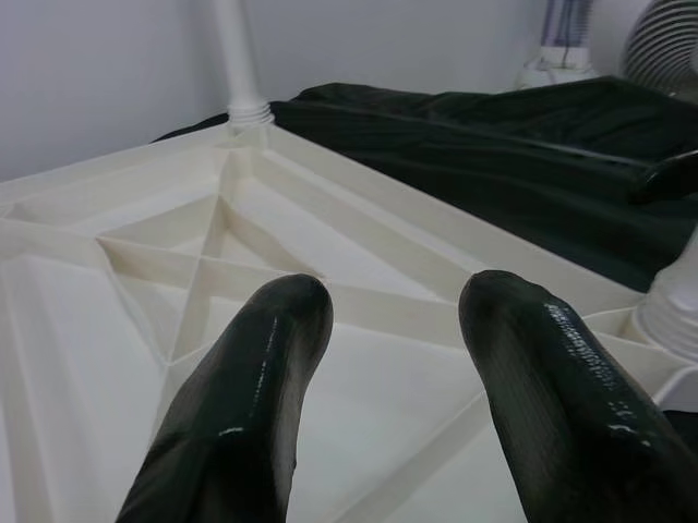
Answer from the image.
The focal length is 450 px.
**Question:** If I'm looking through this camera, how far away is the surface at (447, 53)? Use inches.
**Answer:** The z-distance from the camera to the surface at (447, 53) is 31.6in.

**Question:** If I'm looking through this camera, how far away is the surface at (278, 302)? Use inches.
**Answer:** The z-distance from the camera to the surface at (278, 302) is 3.1in.

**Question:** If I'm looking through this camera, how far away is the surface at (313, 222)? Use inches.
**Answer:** The z-distance from the camera to the surface at (313, 222) is 14.7in.

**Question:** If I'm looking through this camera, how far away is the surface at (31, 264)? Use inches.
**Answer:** The z-distance from the camera to the surface at (31, 264) is 12.7in.

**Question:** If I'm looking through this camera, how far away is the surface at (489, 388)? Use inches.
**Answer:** The z-distance from the camera to the surface at (489, 388) is 3.3in.

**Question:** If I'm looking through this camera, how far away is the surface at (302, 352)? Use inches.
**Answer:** The z-distance from the camera to the surface at (302, 352) is 3.1in.

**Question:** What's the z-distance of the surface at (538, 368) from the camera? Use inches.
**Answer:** Relative to the camera, the surface at (538, 368) sits at a depth of 2.6in.

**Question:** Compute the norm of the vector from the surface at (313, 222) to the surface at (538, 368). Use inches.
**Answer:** The real-world distance between the surface at (313, 222) and the surface at (538, 368) is approximately 12.5in.

